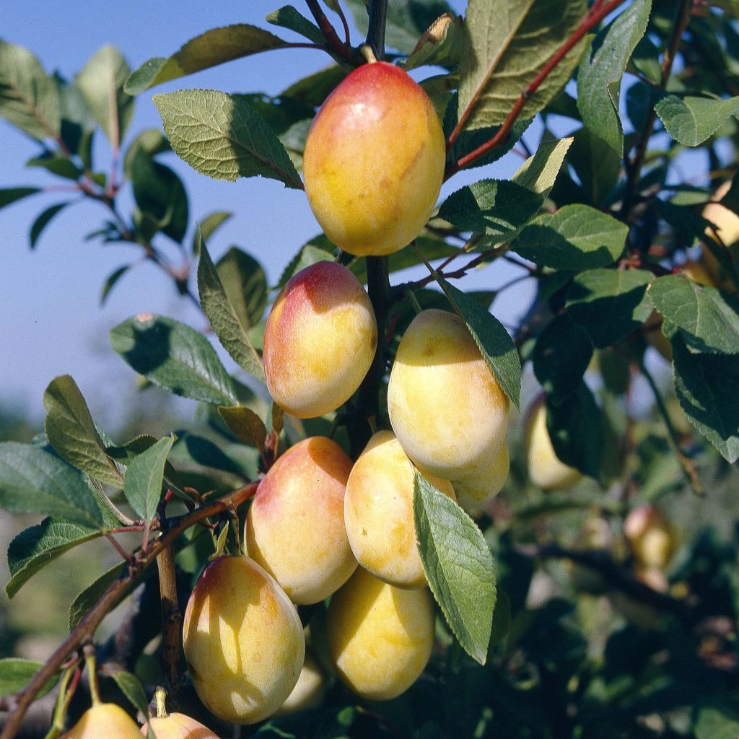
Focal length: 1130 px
The unripe plum at <374, 160> has a depth from the camera of 28.8 cm.
The spot at <395, 483> has a depth from the camera of 32.1 cm.
The spot at <320, 525> has a depth from the camera of 33.4 cm.
The narrow lanceolate leaf at <456, 566> has a depth from the camera of 31.2 cm.
The spot at <187, 370> has a depth from the camera of 40.5 cm.
The spot at <535, 33> has a depth from the camera of 28.5 cm.
